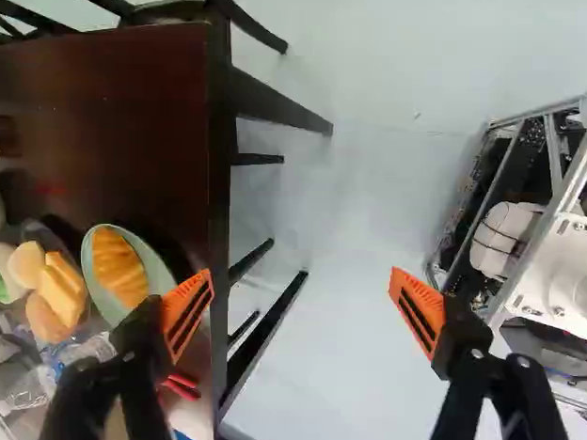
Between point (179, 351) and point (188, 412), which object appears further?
point (188, 412)

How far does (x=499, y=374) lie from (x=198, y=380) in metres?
0.468

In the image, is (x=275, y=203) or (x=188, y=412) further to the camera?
(x=275, y=203)

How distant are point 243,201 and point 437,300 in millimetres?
1022

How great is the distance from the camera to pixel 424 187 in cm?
78.3

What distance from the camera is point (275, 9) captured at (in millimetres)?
828

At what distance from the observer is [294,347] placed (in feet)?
3.814

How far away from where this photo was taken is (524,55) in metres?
0.619

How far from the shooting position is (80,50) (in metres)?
0.309

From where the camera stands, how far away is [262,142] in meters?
0.972

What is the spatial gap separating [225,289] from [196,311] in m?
0.214

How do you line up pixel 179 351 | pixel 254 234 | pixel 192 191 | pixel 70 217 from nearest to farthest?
pixel 179 351 → pixel 192 191 → pixel 70 217 → pixel 254 234

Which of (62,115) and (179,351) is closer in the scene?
(179,351)

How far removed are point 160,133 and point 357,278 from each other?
864mm

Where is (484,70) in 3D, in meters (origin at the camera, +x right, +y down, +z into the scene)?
(0.576, -0.453, 0.660)

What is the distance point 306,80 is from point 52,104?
730 millimetres

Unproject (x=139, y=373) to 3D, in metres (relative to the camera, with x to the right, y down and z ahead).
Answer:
(-0.068, 0.068, 0.097)

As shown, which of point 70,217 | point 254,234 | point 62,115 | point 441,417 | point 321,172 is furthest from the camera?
point 254,234

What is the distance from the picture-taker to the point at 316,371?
1.148 metres

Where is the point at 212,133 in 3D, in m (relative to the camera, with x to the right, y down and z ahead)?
(-0.095, -0.101, 0.269)

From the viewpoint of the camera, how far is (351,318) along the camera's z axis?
3.264 ft

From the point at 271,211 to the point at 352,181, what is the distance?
0.383 meters

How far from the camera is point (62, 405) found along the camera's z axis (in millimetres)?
84
